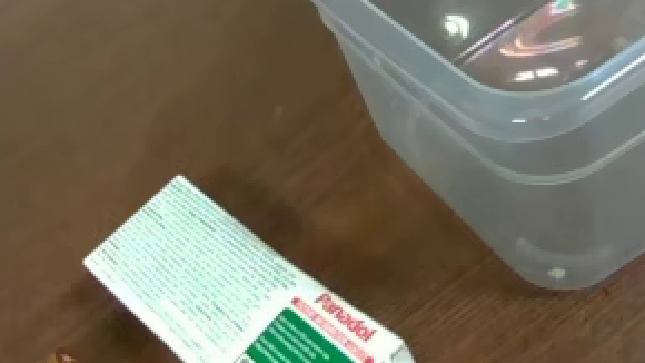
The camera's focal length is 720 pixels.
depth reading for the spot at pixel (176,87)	365 mm
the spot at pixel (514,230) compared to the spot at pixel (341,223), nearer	The spot at pixel (514,230)
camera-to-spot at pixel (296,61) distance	347 mm
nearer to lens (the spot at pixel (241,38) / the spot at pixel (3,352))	The spot at pixel (3,352)
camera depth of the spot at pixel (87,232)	319 mm
